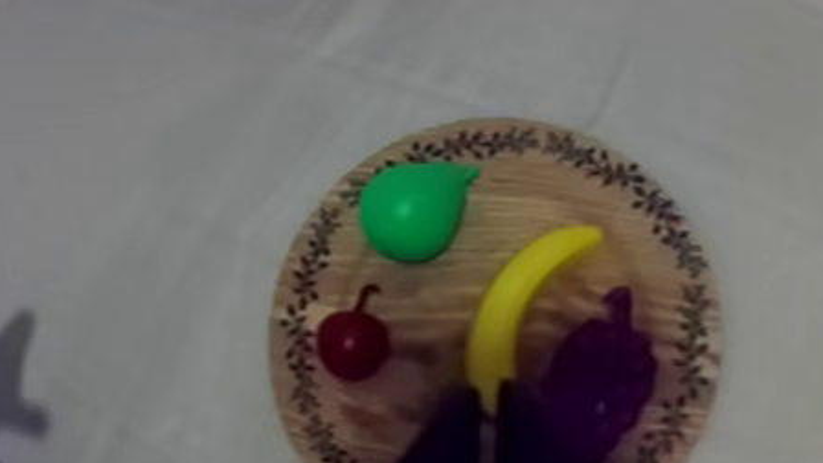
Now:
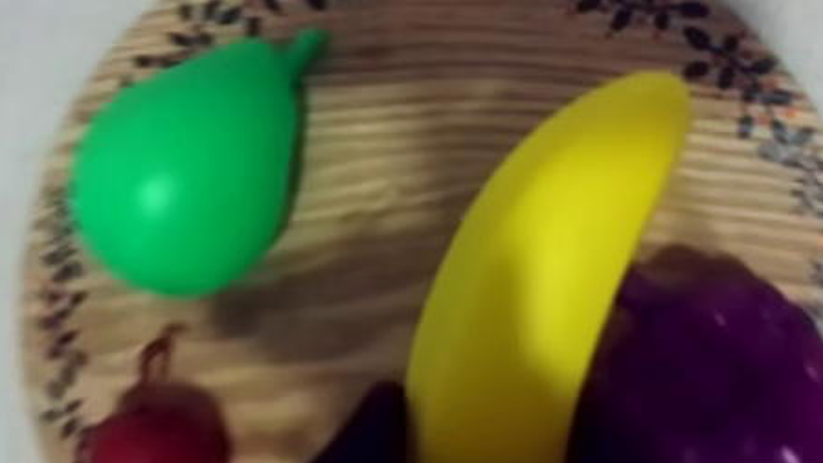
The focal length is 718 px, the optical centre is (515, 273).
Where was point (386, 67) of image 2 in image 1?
[504, 188]
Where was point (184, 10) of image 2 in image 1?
[415, 145]
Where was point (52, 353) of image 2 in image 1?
[298, 290]
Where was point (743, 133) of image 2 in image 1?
[655, 231]
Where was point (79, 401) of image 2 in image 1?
[306, 316]
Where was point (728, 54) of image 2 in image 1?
[652, 198]
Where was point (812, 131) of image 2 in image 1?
[688, 232]
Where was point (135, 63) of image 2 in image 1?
[385, 162]
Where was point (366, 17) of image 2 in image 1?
[499, 165]
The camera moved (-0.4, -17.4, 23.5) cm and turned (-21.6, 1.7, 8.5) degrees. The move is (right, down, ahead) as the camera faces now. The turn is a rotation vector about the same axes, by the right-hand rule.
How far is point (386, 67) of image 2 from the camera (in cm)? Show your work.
Match in image 1: (504, 188)
Lens distortion: too large to triangulate
Depth by eye ≈ 21.1 cm
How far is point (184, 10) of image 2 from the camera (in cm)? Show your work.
Match in image 1: (415, 145)
Lens distortion: too large to triangulate
Depth by eye ≈ 20.6 cm
